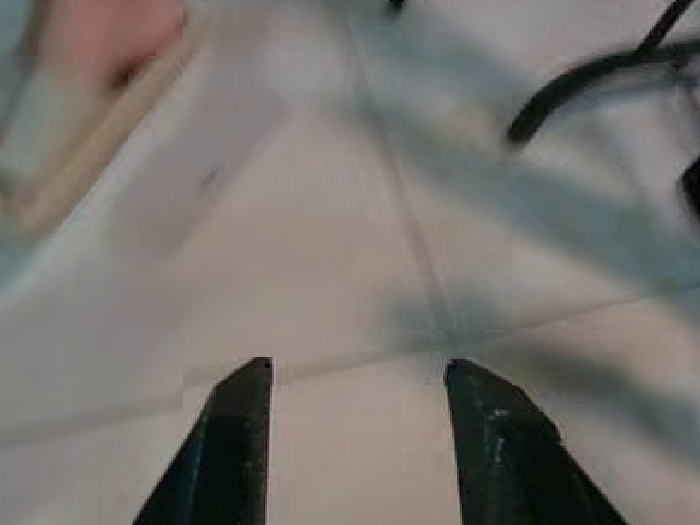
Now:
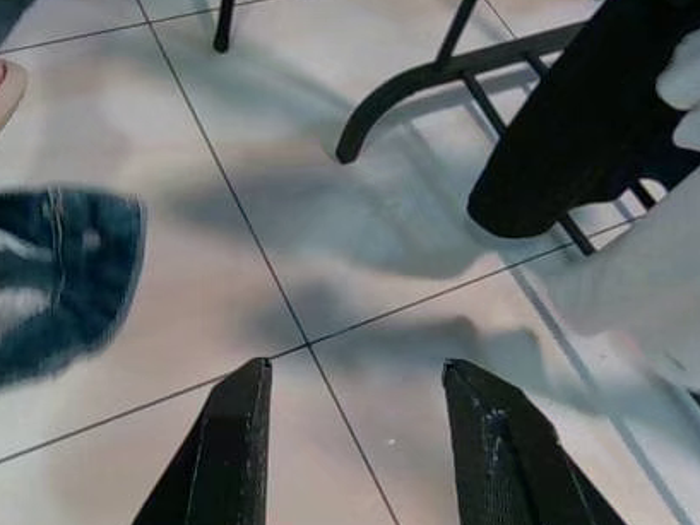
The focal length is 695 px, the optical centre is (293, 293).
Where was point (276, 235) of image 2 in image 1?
[430, 219]
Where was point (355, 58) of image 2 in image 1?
[541, 34]
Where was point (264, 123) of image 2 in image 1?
[433, 96]
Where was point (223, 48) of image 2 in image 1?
[397, 12]
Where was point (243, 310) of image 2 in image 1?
[388, 297]
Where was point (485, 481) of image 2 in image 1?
on the gripper
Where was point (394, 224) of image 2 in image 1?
[561, 226]
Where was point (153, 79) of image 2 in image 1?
[321, 34]
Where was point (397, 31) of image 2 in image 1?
[592, 8]
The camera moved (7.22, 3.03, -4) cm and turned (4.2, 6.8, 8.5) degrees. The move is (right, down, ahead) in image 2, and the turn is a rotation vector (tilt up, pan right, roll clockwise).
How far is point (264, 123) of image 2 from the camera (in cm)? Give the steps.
In image 1: (433, 96)
Lens distortion: small
With the camera's turn undone = (433, 96) rotated by (-4.2, -6.8, -8.5) degrees = (322, 140)
Shift in x = 322 - 264 = 58 px
Pixels from centre = 322 - 293 = 29 px
Depth = (focal length * move right - pixels from centre * move ahead) / shift = (695 * 7.22 - 29 * (-4)) / 58 = (5017.9 - (-116)) / 58 = 5133.9 / 58 = 88.5 cm
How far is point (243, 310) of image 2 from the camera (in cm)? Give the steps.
In image 1: (388, 297)
Lens distortion: small
With the camera's turn undone = (388, 297) rotated by (-4.2, -6.8, -8.5) degrees = (309, 340)
Shift in x = 309 - 243 = 66 px
Pixels from centre = 309 - 293 = 16 px
Depth = (focal length * move right - pixels from centre * move ahead) / shift = (695 * 7.22 - 16 * (-4)) / 66 = (5017.9 - (-64)) / 66 = 5081.9 / 66 = 77.0 cm
